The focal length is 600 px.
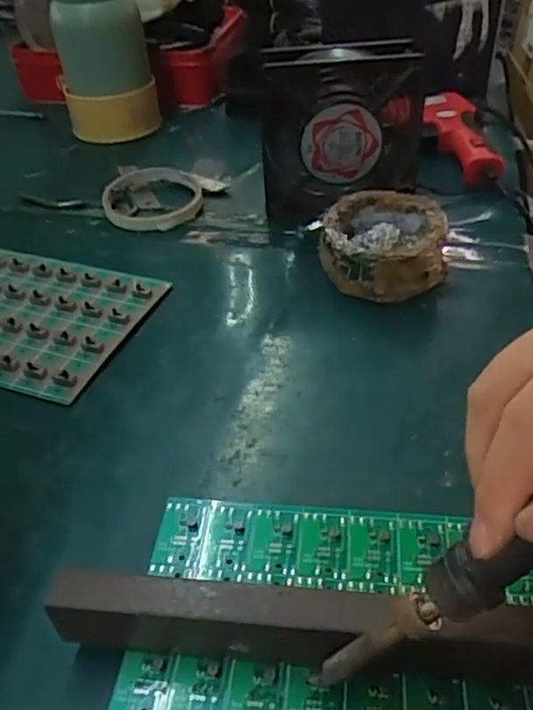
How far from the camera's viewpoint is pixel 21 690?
0.235 m

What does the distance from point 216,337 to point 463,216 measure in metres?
0.241

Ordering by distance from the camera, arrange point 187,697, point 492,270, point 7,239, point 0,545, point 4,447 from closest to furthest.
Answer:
point 187,697, point 0,545, point 4,447, point 492,270, point 7,239

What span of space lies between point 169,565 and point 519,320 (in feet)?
0.853

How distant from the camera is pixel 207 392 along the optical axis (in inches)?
13.84

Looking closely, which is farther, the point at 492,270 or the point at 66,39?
the point at 66,39

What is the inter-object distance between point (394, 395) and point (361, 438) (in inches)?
1.48

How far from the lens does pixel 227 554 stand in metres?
0.260

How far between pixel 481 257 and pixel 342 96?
0.155 metres

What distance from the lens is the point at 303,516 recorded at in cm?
27.0

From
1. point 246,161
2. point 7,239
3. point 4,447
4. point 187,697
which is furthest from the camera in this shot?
point 246,161

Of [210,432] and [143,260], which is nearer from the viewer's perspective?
[210,432]

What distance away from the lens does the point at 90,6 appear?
0.559m

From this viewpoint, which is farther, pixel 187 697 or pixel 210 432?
pixel 210 432

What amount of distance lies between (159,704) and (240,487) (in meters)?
0.104

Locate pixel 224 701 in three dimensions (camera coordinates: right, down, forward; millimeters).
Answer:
(-15, 125, 217)

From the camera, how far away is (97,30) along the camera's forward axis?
1.904 feet

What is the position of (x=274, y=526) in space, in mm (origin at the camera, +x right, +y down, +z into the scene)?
(4, 76, 268)

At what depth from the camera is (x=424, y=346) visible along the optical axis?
369 millimetres

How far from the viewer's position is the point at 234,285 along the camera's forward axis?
1.395 ft

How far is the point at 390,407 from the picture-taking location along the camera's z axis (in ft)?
1.098

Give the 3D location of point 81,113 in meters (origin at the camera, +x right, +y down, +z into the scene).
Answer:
(-0.187, -0.243, 0.611)

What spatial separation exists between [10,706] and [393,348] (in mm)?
263
